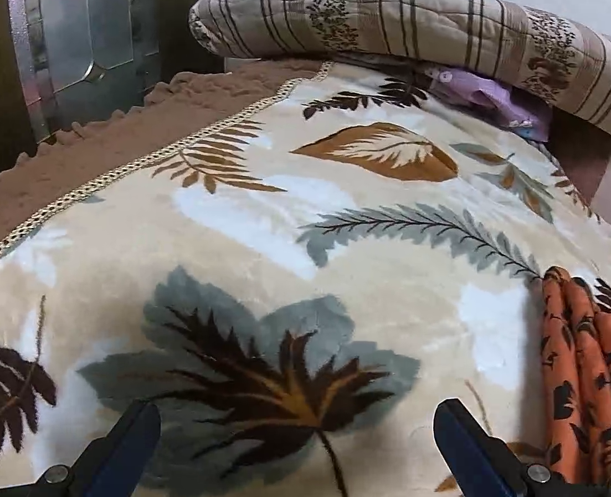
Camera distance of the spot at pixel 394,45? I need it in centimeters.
40.2 cm

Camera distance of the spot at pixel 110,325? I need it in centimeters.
15.6 cm

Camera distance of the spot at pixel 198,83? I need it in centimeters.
38.9 cm

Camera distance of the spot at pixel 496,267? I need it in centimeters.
25.0 cm

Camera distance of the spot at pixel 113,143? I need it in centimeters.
29.4 cm

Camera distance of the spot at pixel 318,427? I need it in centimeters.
13.6 cm

